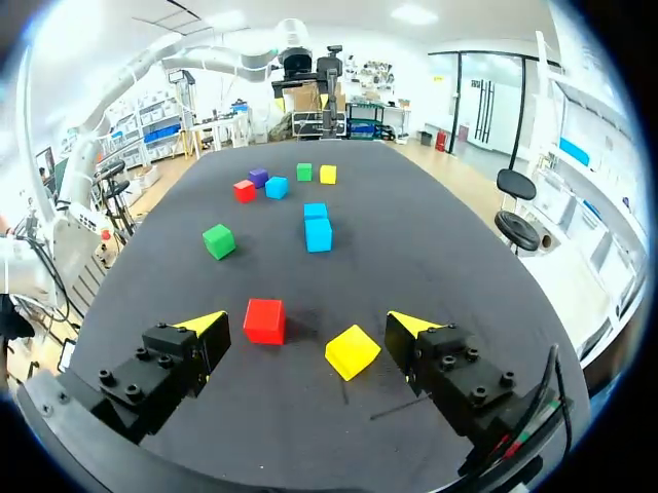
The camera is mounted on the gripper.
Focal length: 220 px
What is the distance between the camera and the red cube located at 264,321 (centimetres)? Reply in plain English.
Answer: Depth: 16.4 cm.
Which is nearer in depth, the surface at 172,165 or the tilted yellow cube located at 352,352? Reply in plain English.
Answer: Should be the tilted yellow cube located at 352,352.
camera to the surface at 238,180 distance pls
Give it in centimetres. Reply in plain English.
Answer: I'd estimate 46.5 cm.
